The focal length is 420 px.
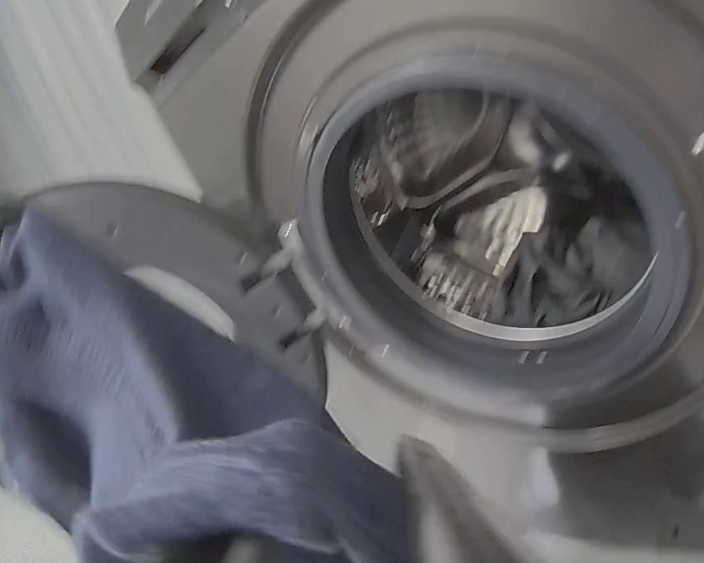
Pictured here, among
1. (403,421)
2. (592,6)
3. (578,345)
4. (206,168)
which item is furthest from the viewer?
(403,421)

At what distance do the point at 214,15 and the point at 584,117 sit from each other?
30.4 cm

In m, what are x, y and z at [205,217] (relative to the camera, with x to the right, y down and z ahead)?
(-0.144, -0.061, 0.396)

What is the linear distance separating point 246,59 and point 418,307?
32.0cm

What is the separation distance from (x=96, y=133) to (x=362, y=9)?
1645 millimetres

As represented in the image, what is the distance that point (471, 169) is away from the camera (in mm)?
592

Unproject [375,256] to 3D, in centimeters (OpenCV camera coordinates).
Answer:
(2.7, -2.8, 47.2)

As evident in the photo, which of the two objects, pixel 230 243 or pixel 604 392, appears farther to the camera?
pixel 230 243

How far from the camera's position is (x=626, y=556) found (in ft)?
1.449

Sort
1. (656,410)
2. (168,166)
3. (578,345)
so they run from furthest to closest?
(168,166) > (578,345) > (656,410)

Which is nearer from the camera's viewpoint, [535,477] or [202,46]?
[202,46]

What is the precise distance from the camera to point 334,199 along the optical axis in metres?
0.399

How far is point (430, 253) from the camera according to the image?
69.6 cm

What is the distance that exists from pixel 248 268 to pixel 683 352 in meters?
0.388

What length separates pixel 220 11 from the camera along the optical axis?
30.1 cm

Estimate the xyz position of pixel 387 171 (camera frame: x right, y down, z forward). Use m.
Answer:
(0.059, -0.180, 0.678)

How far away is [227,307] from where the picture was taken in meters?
0.421

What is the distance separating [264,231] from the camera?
459 mm

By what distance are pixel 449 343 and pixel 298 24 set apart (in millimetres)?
348

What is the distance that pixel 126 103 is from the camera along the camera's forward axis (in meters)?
1.255

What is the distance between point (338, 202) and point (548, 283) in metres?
0.248

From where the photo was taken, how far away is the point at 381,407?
1.761ft

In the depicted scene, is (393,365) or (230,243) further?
(393,365)
